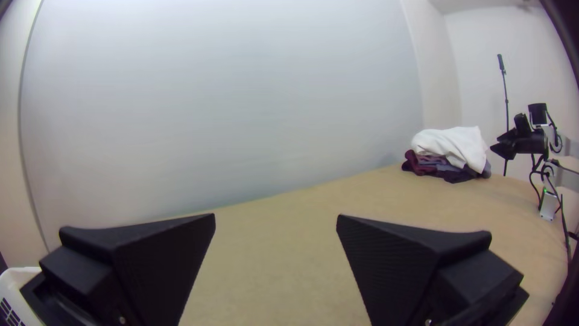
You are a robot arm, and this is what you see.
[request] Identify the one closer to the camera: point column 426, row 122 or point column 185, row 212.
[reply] point column 185, row 212
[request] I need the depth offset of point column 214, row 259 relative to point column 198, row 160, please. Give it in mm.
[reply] -257
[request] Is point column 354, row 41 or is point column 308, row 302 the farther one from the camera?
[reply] point column 354, row 41
